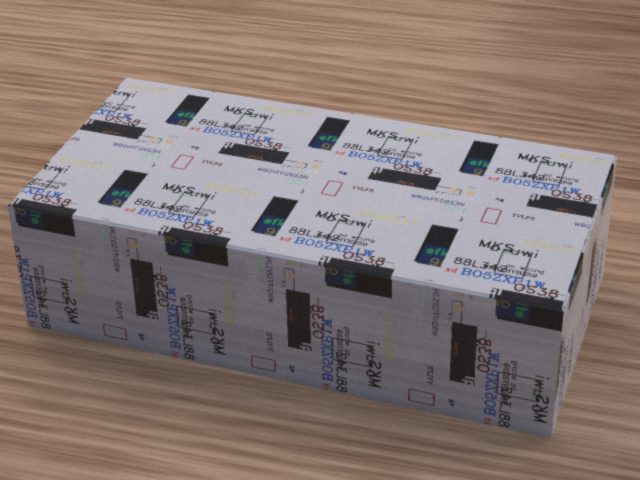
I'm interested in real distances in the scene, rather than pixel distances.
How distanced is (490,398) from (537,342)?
28 millimetres

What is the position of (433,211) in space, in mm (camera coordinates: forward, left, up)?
(454, -35, 9)

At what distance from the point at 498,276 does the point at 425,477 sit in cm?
6.2

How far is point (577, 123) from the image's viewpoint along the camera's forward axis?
592 millimetres

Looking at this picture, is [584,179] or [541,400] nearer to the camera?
[541,400]

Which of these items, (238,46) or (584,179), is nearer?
(584,179)

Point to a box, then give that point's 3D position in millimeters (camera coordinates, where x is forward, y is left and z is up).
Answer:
[322,249], at (438, -1, -3)

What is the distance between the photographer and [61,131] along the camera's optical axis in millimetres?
594

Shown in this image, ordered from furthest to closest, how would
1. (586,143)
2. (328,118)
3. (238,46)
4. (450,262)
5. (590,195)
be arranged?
1. (238,46)
2. (586,143)
3. (328,118)
4. (590,195)
5. (450,262)

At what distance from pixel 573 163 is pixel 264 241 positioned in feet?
0.351

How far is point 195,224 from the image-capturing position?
45.0 centimetres

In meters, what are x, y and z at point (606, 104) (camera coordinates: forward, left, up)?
(0.604, -0.118, 0.056)

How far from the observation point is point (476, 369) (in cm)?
43.5

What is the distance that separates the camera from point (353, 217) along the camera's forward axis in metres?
0.452

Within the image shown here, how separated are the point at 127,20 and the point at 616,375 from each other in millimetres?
313

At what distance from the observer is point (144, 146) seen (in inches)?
19.22

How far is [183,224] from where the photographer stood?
450 mm

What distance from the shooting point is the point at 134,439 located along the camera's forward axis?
0.444 meters
